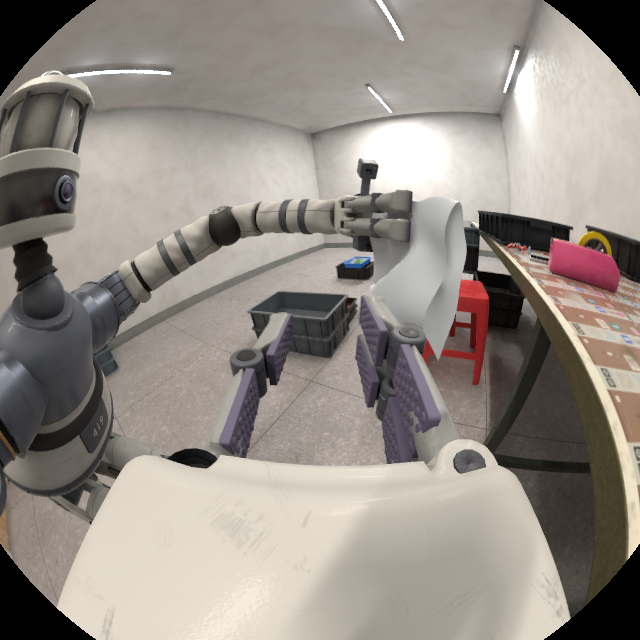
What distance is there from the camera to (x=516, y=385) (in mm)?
411

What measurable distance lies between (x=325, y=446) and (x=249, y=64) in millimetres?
3395

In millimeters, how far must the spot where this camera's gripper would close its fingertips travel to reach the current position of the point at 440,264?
94

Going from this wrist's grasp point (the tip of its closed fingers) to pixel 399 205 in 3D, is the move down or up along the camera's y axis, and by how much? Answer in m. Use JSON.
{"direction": "up", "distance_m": 0.105}

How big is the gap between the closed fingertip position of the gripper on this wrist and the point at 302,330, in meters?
1.332

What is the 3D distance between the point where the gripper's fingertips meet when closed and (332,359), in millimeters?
1345

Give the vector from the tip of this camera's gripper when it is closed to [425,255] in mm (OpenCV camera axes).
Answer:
(75, -60, 28)

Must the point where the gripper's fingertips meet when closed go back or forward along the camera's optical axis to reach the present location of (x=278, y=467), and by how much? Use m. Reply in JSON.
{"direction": "back", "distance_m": 0.091}

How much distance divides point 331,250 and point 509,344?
4190mm

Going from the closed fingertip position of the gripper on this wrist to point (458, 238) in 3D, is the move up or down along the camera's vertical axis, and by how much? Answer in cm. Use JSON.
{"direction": "up", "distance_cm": 6.5}

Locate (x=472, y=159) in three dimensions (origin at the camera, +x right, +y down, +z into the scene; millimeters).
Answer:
(2702, -2844, 2860)

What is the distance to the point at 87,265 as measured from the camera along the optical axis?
154.0 centimetres

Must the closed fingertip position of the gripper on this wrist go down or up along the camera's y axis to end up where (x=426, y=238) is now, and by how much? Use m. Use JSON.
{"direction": "up", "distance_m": 0.072}

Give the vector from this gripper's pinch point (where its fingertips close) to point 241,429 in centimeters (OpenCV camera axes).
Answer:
(-2.8, 2.3, -6.3)

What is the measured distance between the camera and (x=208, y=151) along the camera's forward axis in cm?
244.0

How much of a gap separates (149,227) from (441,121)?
4.935 m

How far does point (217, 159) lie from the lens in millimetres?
2603

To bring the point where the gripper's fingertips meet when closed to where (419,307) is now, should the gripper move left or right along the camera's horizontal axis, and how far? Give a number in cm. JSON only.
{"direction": "right", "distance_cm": 6.9}

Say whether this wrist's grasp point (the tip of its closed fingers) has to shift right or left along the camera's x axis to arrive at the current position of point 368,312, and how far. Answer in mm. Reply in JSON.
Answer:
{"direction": "right", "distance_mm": 22}

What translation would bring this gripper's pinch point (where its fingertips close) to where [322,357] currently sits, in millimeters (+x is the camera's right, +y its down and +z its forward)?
(13, 224, 1335)
